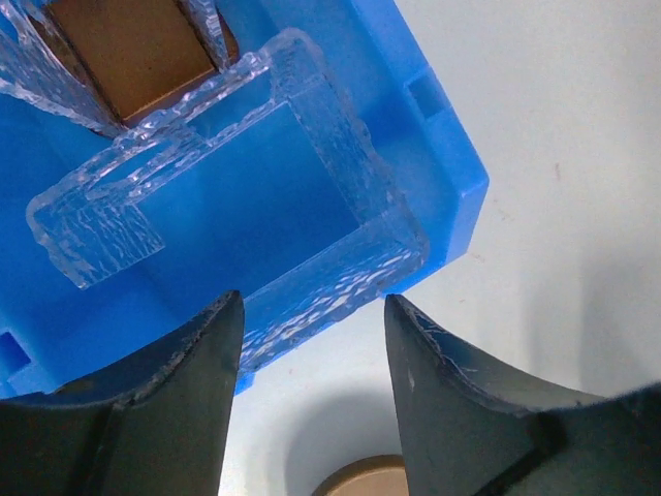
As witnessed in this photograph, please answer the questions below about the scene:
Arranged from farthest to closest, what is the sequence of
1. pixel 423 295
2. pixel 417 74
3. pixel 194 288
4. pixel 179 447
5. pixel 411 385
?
pixel 423 295
pixel 194 288
pixel 417 74
pixel 411 385
pixel 179 447

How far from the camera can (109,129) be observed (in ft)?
0.59

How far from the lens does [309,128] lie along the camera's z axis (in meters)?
0.22

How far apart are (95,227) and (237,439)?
15.2 centimetres

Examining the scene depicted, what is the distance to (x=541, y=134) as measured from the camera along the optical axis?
253 millimetres

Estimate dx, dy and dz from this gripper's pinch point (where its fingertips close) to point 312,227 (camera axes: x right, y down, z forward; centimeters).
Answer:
(-0.4, -3.0, 9.1)

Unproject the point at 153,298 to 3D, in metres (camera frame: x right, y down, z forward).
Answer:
(-0.091, 0.026, 0.224)

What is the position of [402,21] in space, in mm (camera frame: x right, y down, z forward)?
(20, -64, 125)

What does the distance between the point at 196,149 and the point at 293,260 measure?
76mm

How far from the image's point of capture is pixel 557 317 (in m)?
0.27

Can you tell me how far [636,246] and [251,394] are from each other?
244mm

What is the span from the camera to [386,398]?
26.1 centimetres

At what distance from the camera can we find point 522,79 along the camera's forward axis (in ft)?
0.81

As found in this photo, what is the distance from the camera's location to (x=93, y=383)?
0.07 metres

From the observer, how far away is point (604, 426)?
0.04 m

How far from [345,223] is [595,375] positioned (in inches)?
7.23

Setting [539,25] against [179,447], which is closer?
[179,447]

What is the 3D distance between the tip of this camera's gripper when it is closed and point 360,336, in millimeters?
112

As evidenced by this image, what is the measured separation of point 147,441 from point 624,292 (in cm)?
29.1

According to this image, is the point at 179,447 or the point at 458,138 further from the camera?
the point at 458,138

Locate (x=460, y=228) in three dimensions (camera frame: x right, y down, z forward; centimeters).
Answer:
(4.7, -0.7, 16.2)

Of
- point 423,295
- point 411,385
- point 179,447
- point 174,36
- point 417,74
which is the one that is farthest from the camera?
point 423,295

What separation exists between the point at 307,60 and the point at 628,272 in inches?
9.47

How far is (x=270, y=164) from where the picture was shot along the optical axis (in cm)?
23.3

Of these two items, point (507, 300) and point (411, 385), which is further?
point (507, 300)

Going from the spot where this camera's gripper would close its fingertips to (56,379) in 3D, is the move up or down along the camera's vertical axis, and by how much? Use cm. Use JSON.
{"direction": "down", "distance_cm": 1.9}

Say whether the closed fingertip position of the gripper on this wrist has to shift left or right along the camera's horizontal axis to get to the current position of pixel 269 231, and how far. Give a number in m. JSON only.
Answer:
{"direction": "left", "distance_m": 0.027}
